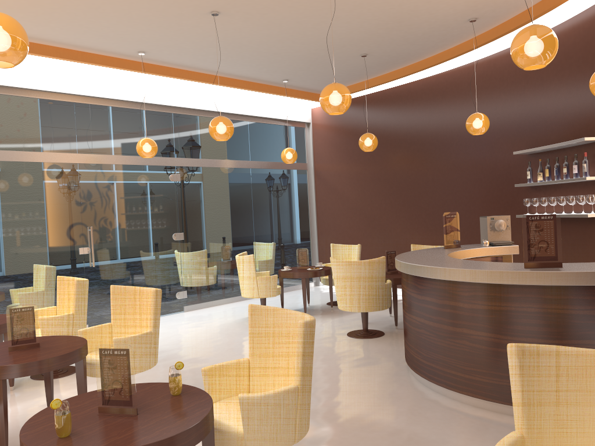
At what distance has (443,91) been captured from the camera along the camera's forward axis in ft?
28.0

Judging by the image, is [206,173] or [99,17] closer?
[99,17]

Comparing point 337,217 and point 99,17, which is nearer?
point 99,17

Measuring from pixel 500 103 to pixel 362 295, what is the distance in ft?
12.1

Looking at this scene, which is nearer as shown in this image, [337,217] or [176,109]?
[176,109]

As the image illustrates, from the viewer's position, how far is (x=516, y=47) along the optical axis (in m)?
3.46

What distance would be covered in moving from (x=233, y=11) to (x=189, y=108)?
10.3 feet

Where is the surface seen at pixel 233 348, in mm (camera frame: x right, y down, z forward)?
(-779, 1518, 6248)

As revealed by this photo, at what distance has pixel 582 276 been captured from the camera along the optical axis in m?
3.51

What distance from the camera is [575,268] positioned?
3650 millimetres

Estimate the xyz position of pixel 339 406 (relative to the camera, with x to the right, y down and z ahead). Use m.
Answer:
(0.34, 1.50, 4.21)

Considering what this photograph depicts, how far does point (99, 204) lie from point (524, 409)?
7.04m

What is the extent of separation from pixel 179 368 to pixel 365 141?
19.1 feet

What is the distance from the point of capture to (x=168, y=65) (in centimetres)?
806

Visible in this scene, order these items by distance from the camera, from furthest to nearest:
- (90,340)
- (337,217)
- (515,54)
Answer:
(337,217), (90,340), (515,54)

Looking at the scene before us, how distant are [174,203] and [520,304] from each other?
629 cm

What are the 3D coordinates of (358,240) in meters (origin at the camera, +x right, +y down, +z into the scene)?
(1.22, 0.35, 10.23)

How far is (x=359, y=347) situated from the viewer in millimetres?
5974

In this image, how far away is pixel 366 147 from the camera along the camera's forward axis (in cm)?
792

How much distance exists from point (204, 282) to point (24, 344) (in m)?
5.25

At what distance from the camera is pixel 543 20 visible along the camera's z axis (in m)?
6.55

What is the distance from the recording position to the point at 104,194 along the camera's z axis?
7893mm

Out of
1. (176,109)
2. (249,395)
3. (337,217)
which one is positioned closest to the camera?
(249,395)
